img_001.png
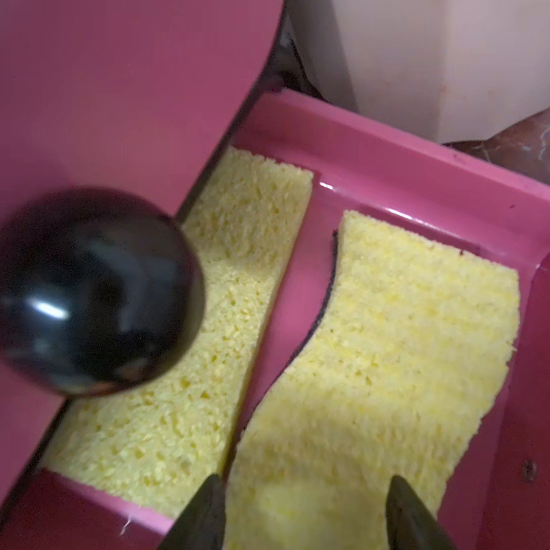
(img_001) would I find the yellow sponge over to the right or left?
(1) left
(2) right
(2)
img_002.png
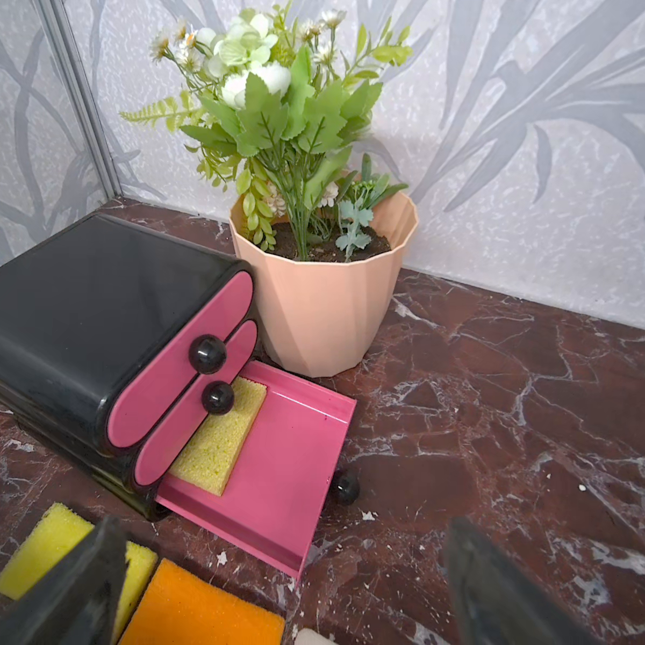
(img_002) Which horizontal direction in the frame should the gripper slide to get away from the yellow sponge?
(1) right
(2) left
(1)
